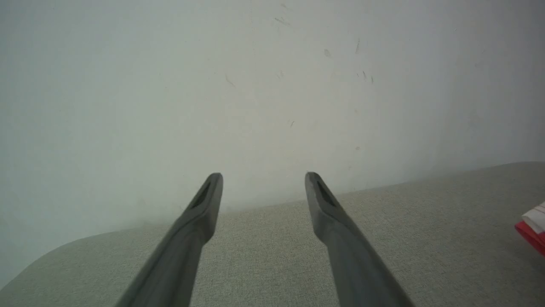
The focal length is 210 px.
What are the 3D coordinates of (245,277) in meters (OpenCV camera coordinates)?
(-0.029, 0.148, 0.234)

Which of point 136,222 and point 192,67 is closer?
point 192,67

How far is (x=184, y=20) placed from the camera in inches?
14.64

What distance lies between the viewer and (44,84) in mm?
378

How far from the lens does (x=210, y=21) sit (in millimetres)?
377

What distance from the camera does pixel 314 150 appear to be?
0.500 meters

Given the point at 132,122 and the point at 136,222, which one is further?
the point at 136,222

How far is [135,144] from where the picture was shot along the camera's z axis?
445mm

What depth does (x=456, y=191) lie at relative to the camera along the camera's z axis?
307mm

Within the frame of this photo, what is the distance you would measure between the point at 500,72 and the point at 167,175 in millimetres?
841

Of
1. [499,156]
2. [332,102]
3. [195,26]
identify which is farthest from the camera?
[499,156]

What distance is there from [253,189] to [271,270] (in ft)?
0.954

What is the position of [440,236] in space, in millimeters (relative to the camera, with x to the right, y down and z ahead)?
(197, 104, 236)

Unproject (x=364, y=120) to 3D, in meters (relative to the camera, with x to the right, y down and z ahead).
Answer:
(0.218, -0.063, 0.487)

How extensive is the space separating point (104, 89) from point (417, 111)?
68.1 centimetres

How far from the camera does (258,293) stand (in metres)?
0.214

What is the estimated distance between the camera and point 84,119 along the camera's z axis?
0.412 metres

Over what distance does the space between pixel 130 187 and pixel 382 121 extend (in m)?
0.612

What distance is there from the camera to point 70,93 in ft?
1.279

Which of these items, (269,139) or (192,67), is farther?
(269,139)

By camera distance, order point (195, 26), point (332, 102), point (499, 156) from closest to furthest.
point (195, 26) < point (332, 102) < point (499, 156)

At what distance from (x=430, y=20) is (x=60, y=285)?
2.635 feet

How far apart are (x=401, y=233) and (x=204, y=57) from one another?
0.425 m
